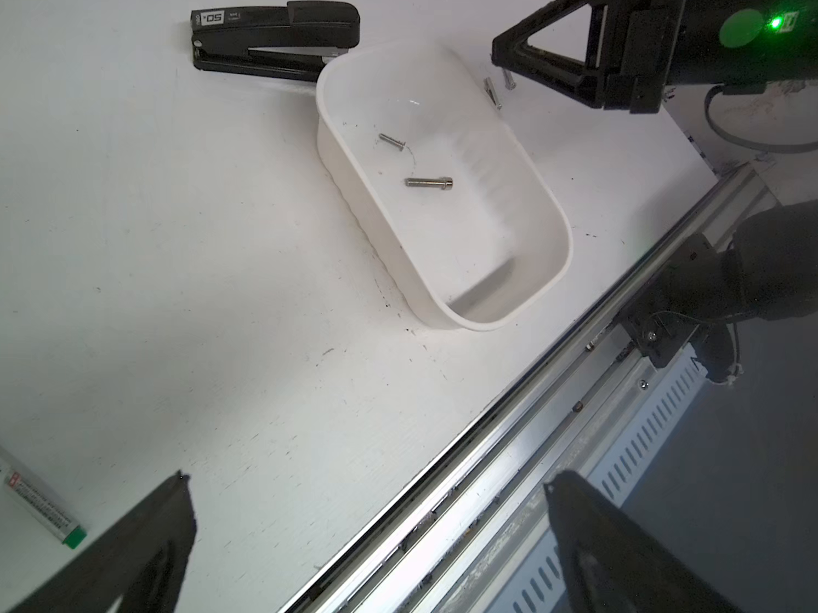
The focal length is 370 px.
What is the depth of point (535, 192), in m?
0.345
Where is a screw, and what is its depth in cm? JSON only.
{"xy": [445, 184], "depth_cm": 37.5}
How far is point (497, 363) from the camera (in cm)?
34.6
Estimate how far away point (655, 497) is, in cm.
35.5
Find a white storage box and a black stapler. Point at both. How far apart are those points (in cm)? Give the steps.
White storage box: at (475, 243), depth ≈ 37.1 cm
Black stapler: at (277, 43), depth ≈ 33.0 cm
Offset across the image ≈ 24.9 cm
Depth offset = 37.1 − 33.0 = 4.1 cm
Straight-line distance = √(offset across the image² + depth offset²) = √(24.9² + 4.1²) = 25.2 cm
